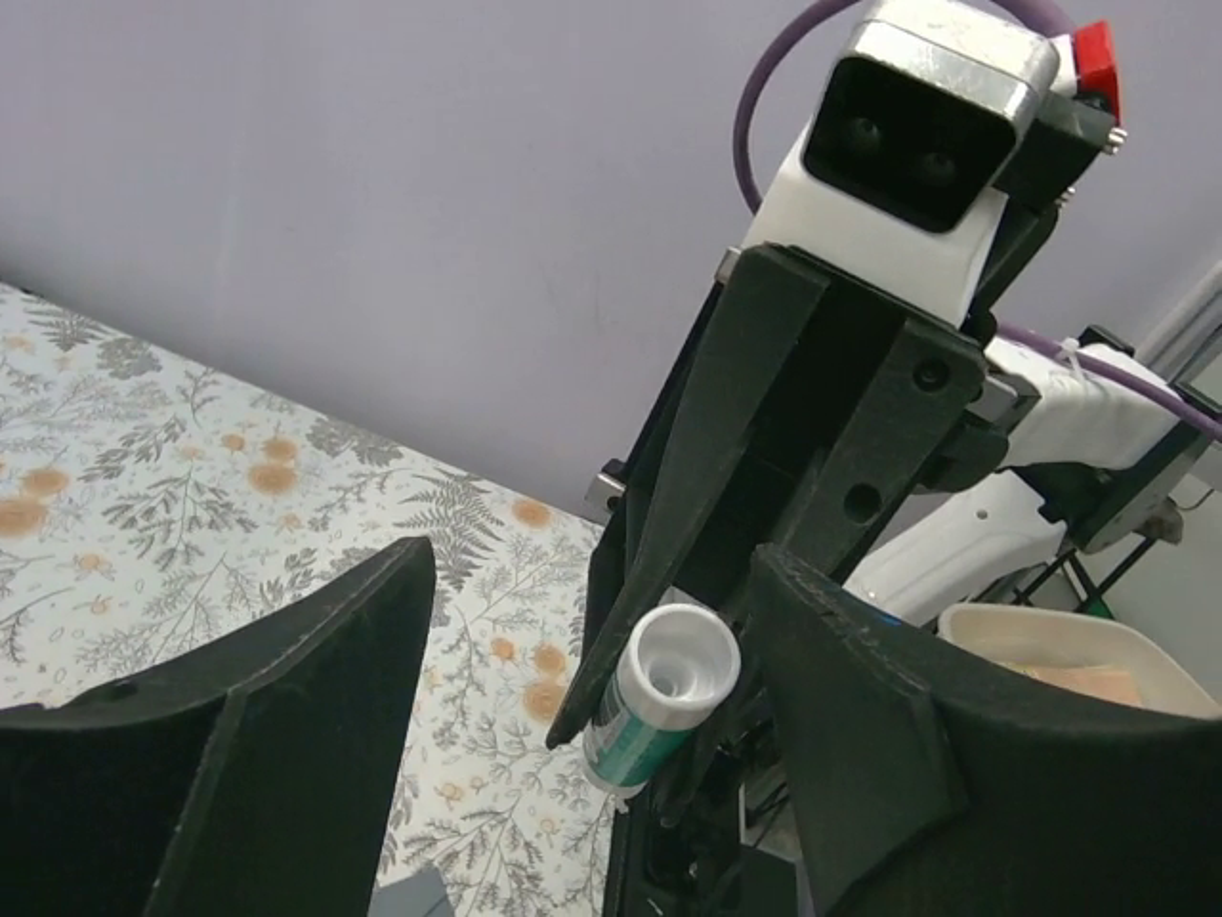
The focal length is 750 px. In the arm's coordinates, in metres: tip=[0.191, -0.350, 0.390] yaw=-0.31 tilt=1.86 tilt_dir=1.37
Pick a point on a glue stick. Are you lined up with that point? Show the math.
Glue stick: at (676, 669)
Going straight down, the gripper lands: below the image
Offset right in the image: about 0.020 m
Offset up in the image: about -0.019 m (as if seen from straight overhead; perspective puts the point's pixel above the landing spot)
Image right, in the arm's axes = (cos(yaw), sin(yaw)) = (cos(-0.31), sin(-0.31)) = (0.952, -0.305)
Image up, in the arm's axes = (-sin(yaw), cos(yaw)) = (0.305, 0.952)
Move = offset right * image right + offset up * image up = 0.020 * (0.952, -0.305) + (-0.019) * (0.305, 0.952) = (0.013, -0.024) m
Target = tip + move = (0.191, -0.350) + (0.013, -0.024) = (0.204, -0.374) m
Length of the move = sqrt(0.013^2 + (-0.024)^2) = 0.027 m
Lined up (within 0.02 m)? 0.027 >= 0.02, so no
